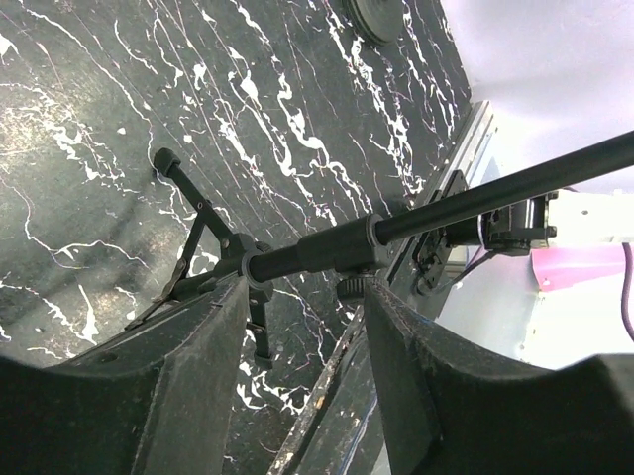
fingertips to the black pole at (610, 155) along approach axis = 1.7cm.
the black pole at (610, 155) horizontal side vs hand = Right.
